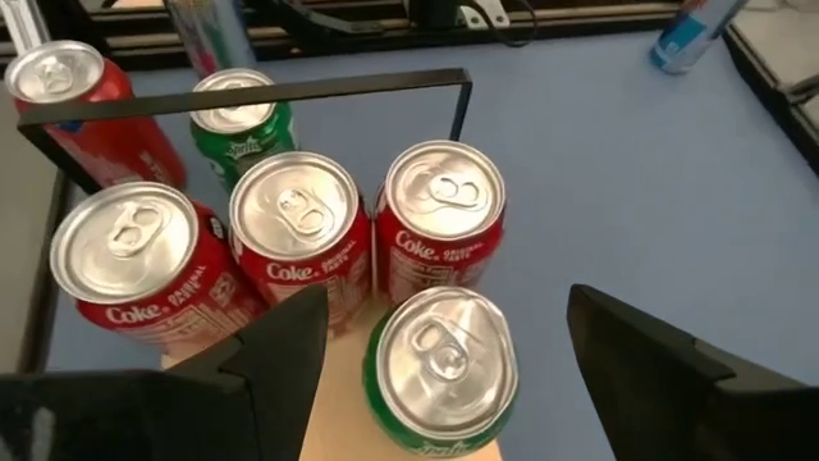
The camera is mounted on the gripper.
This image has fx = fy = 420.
- My camera shows the green aluminium soda can at column 439, row 373; should I move up or down in this frame to point straight at it?
- Down, in its own frame.
- The green aluminium soda can at column 439, row 373: still ahead of the fingertips after they advance 0.01 m in the direction they face?
- yes
- Side offset from my fingertips to the green aluminium soda can at column 439, row 373?
- I'd say 0.002 m to the left.
